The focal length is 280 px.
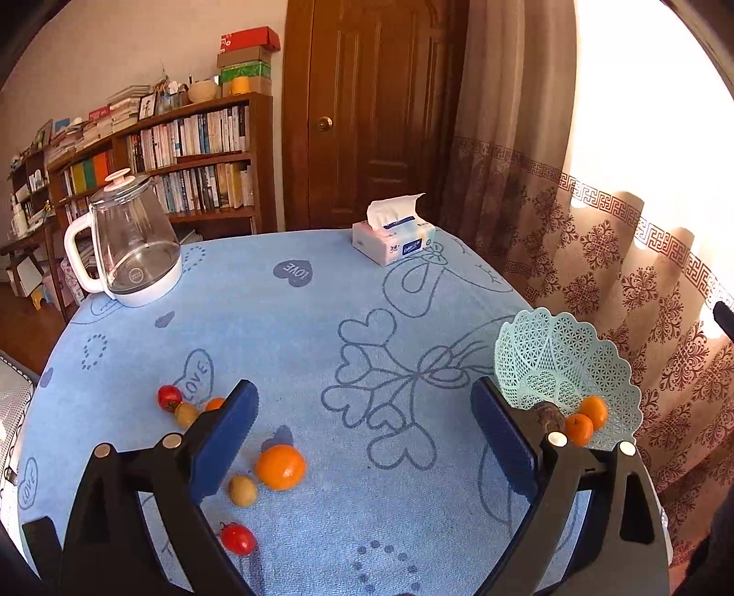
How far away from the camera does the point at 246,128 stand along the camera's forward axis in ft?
3.133

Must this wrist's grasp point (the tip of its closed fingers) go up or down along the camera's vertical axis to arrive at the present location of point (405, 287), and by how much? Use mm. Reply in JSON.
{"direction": "up", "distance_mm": 57}

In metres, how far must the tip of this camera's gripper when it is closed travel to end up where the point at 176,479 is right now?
0.094

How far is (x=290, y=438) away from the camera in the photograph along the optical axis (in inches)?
9.12

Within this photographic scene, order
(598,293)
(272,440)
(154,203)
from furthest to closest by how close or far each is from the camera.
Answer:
(598,293), (154,203), (272,440)

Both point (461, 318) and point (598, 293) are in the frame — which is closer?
point (461, 318)

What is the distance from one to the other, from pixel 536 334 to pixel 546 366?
0.147 ft

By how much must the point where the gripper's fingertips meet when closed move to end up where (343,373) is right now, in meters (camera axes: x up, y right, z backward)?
(-0.042, -0.022, -0.165)

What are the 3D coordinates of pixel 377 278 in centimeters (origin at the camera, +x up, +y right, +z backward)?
(3.6, 2.0, -43.4)

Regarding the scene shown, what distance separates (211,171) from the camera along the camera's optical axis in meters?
1.050

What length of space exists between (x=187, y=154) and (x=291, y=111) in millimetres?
525

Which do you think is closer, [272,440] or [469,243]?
[272,440]

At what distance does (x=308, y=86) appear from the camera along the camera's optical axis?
3.275 ft

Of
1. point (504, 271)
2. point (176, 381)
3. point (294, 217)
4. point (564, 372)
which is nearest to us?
point (176, 381)

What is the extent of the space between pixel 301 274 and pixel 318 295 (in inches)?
2.39

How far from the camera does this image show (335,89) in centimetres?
101.6

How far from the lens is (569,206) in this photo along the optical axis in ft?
1.950

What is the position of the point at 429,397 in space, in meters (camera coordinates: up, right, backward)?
(-0.098, 0.067, -0.275)

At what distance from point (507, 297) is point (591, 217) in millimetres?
428

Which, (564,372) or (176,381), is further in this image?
(564,372)

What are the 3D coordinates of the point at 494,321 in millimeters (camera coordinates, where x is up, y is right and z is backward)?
(-27, 186, -374)

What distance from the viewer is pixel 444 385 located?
288 mm

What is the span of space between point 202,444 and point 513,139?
1.070 metres

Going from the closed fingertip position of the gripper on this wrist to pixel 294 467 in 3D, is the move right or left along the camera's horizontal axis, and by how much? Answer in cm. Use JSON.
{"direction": "left", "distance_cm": 5.4}

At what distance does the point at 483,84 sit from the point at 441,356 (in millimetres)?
984

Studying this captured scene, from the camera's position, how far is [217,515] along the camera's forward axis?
0.527 ft

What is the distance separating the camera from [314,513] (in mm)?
178
